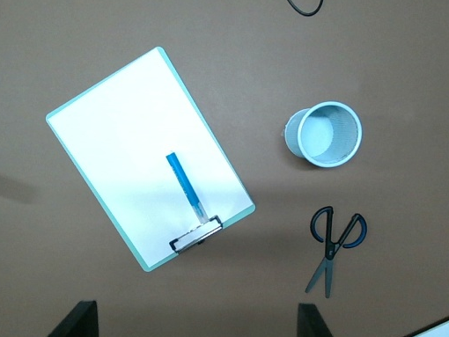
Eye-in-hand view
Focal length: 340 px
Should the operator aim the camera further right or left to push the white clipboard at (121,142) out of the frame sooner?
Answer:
right
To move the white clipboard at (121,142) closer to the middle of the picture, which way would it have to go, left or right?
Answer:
right
